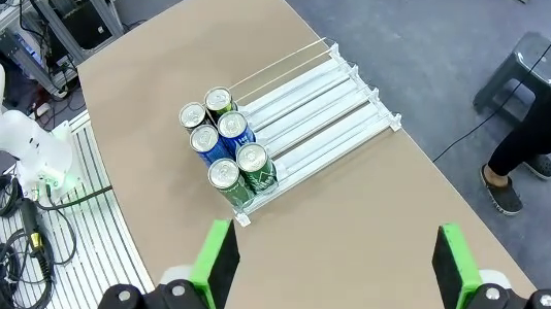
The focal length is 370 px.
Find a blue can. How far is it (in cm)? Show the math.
Pixel: (234, 131)
Endpoints: (222, 139), (247, 126)
Size in pixels = √((247 − 222)² + (139 − 126)²) = 28 px
Physical size ≈ 4.9 cm
Depth = focal length × physical size ÷ size in pixels = 370 × 4.9 ÷ 28 = 64.8 cm
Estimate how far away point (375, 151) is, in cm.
74.5
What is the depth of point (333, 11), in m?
2.106
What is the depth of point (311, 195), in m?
0.708
